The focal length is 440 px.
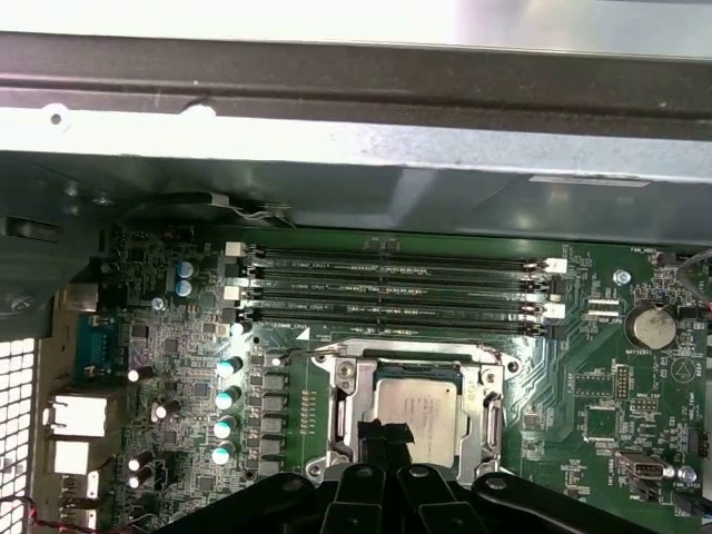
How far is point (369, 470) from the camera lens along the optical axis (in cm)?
10.9

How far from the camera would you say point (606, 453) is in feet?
0.701

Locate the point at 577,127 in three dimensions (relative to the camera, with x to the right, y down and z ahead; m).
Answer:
(0.035, -0.023, 0.069)

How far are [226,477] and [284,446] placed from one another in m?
0.033

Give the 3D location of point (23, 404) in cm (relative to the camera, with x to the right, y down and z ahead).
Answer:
(-13.5, 5.3, 17.6)

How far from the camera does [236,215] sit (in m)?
0.205

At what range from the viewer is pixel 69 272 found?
0.546 ft

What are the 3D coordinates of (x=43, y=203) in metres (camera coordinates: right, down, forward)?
(-0.101, -0.023, 0.140)

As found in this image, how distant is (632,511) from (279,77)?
25.3 centimetres

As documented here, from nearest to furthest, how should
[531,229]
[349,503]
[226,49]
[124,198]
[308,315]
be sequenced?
[226,49]
[349,503]
[124,198]
[531,229]
[308,315]

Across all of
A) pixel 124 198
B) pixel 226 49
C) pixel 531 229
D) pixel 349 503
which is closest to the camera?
pixel 226 49

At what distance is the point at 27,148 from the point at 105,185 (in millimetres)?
87

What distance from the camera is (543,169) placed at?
69 millimetres

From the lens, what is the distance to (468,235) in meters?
0.207

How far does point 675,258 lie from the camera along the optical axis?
0.702 ft

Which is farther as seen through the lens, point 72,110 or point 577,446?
point 577,446

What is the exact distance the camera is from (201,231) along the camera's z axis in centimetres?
21.9

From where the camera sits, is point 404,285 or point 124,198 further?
point 404,285

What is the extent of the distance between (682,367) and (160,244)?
0.266 metres

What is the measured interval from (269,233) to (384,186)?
92 millimetres

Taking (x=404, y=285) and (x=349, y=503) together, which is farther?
(x=404, y=285)

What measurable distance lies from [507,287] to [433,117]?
0.525 feet

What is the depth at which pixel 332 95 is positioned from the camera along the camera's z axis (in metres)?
0.069
